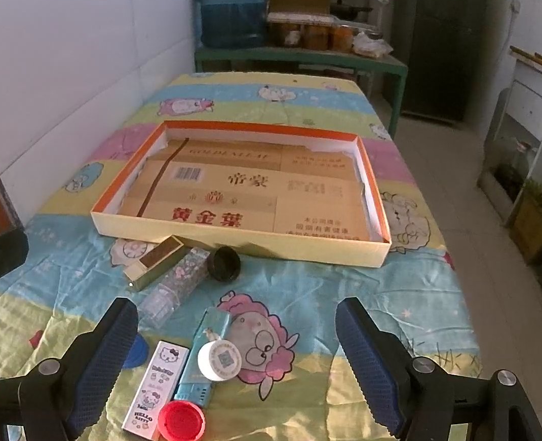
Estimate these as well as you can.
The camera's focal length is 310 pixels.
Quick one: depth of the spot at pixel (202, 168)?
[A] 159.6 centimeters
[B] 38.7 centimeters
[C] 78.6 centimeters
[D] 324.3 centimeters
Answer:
[B]
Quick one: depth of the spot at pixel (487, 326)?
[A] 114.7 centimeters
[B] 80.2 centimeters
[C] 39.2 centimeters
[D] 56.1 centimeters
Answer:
[B]
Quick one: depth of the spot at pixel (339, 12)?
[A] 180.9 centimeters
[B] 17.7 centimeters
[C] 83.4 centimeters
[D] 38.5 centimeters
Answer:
[A]
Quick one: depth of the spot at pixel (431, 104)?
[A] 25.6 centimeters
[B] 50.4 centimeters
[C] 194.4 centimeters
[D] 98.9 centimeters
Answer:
[C]
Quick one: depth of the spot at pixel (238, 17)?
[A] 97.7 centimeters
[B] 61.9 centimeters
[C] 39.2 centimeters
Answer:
[A]
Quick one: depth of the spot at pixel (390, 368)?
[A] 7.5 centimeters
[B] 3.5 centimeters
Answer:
[A]
